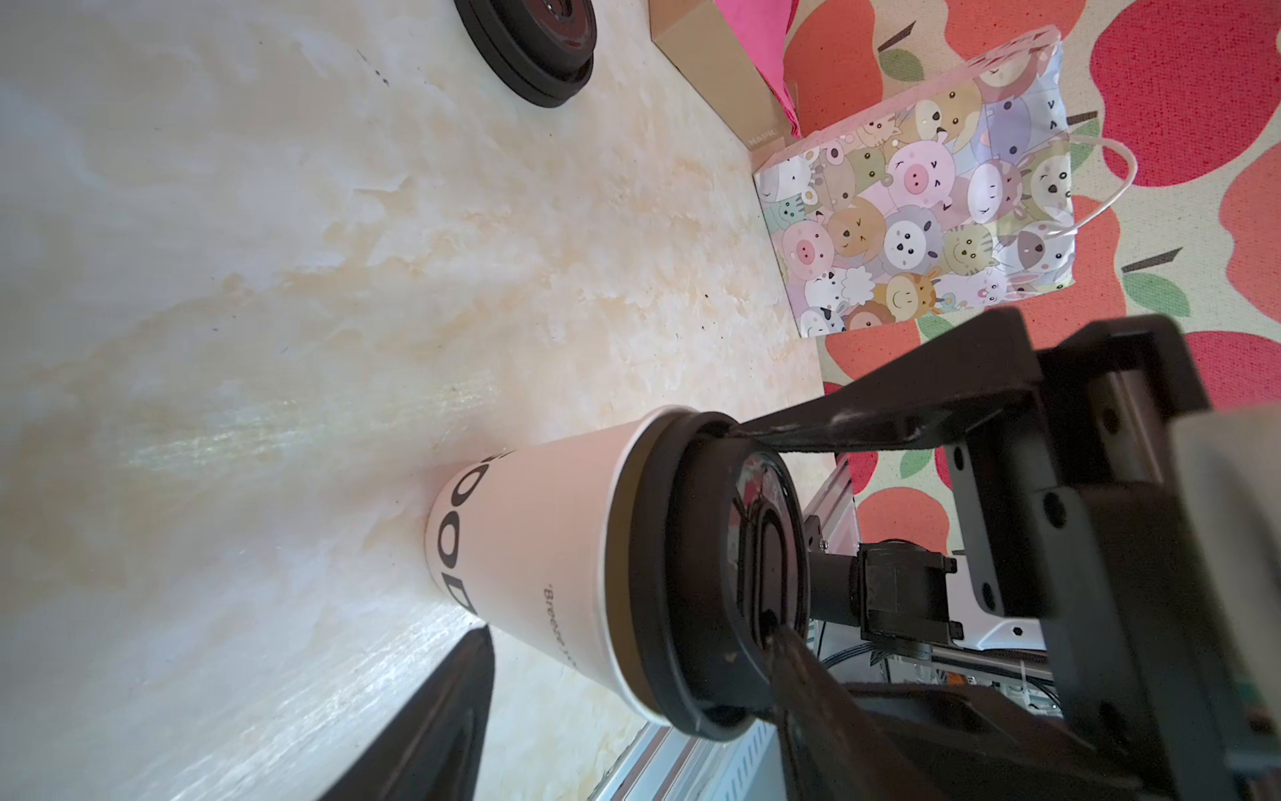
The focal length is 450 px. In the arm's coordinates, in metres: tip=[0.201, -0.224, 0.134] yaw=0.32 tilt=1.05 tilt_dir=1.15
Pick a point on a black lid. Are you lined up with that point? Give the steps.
Black lid: at (685, 575)
Where the gripper would land, going straight down: (374, 585)
Gap right in the image ~ 0.022 m
Gap up in the image ~ 0.012 m
Image right, in the arm's axes = (cos(yaw), sin(yaw)) = (cos(0.32), sin(0.32)) = (0.949, 0.315)
Image up, in the arm's axes = (-sin(yaw), cos(yaw)) = (-0.315, 0.949)
Move = gap right * image right + gap up * image up = 0.022 * (0.949, 0.315) + 0.012 * (-0.315, 0.949) = (0.017, 0.018) m
New position = tip + move = (0.201, -0.224) + (0.017, 0.018) = (0.218, -0.206) m
Length of the move = sqrt(0.017**2 + 0.018**2) = 0.025 m
Lined up (within 0.02 m)? 0.025 >= 0.02, so no
